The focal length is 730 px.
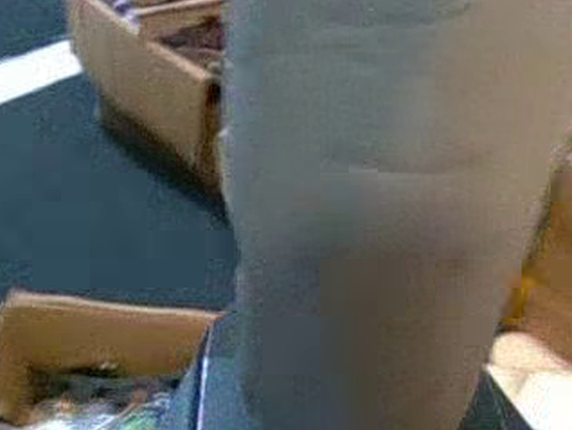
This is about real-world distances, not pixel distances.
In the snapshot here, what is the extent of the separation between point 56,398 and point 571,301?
731mm

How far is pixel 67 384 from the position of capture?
98.8cm

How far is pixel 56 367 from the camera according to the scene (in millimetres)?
1006

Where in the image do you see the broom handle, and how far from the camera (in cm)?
[398, 213], 6.4 cm

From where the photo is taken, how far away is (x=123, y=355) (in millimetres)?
978

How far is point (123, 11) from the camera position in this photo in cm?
137.8

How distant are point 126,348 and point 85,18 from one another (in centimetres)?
76.3

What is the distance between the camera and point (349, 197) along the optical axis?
64mm

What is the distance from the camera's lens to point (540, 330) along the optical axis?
1109 mm

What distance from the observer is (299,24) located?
0.199 feet

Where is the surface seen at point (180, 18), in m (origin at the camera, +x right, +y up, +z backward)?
(-0.182, 0.338, -1.263)

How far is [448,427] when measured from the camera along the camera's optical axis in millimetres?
69

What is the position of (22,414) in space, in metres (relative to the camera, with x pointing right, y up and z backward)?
(-0.359, -0.272, -0.983)
